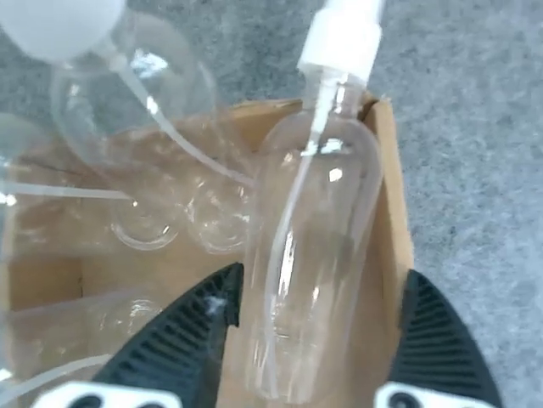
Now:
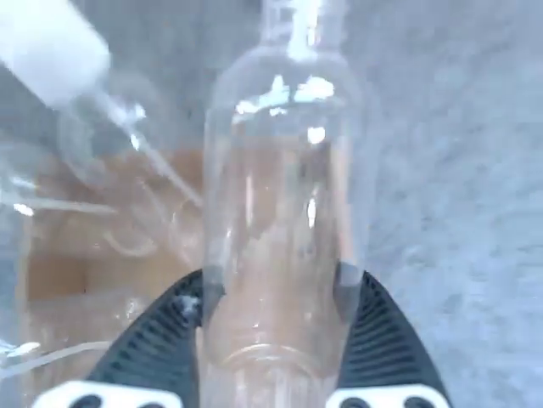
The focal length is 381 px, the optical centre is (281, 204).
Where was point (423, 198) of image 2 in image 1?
[479, 163]
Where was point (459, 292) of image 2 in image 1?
[531, 279]
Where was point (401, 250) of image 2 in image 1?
[454, 230]
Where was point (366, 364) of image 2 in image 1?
on the gripper
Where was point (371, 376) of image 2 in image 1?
on the gripper
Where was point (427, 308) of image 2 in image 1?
[490, 301]
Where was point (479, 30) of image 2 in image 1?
out of view
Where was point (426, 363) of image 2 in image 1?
on the gripper
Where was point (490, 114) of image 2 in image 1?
out of view
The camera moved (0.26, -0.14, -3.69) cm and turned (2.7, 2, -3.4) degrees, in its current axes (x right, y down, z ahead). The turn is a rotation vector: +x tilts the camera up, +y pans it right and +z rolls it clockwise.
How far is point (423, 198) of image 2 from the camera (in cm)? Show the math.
Match in image 1: (479, 163)
Lens distortion: small
Without the rotation = (479, 163) rotated by (-2.7, -2, 3.4) degrees = (463, 193)
Shift in x = 463 - 423 = 40 px
Pixels from centre = 463 - 281 = 182 px
Depth = (focal length * move right - pixels from centre * move ahead) / shift = (381 * 0.26 - 182 * (-3.69)) / 40 = (99.06 - (-671.58)) / 40 = 770.64 / 40 = 19.3 cm
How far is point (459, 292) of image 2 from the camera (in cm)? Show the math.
Match in image 1: (531, 279)
Lens distortion: small
Without the rotation = (531, 279) rotated by (-2.7, -2, 3.4) degrees = (510, 310)
Shift in x = 510 - 459 = 51 px
Pixels from centre = 510 - 281 = 229 px
Depth = (focal length * move right - pixels from centre * move ahead) / shift = (381 * 0.26 - 229 * (-3.69)) / 51 = (99.06 - (-845.01)) / 51 = 944.07 / 51 = 18.5 cm
